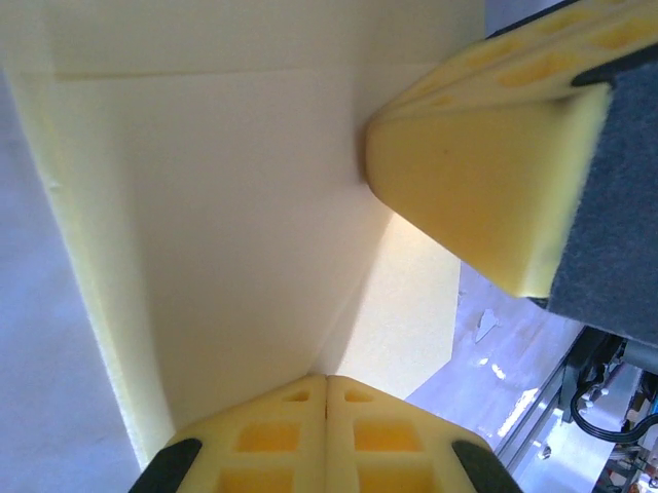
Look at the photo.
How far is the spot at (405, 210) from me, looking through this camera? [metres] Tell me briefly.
The depth of the spot at (405, 210) is 0.076 metres.

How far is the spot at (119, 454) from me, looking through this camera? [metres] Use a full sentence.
The estimated depth of the spot at (119, 454) from the camera is 0.064 metres.

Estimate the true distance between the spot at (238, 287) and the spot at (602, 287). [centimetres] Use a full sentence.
A straight line from the spot at (238, 287) to the spot at (602, 287) would be 5.8 centimetres long.

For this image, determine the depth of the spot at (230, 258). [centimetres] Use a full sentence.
The distance from the camera to the spot at (230, 258) is 6.7 centimetres.

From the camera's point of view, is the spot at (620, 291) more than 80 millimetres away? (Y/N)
N

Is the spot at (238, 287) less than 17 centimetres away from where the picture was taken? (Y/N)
Y

